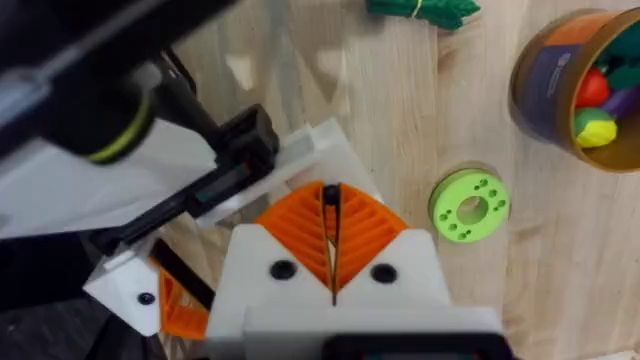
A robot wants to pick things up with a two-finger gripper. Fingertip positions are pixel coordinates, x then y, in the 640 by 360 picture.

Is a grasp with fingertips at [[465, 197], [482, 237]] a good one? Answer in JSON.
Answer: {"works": true}

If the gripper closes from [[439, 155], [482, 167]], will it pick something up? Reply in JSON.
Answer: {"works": false, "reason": "finger_hits_object"}

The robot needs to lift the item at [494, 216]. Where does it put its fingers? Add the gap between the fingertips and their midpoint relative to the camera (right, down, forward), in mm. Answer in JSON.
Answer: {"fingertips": [[423, 191], [465, 202]], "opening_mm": 55, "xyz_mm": [138, 26, 420]}

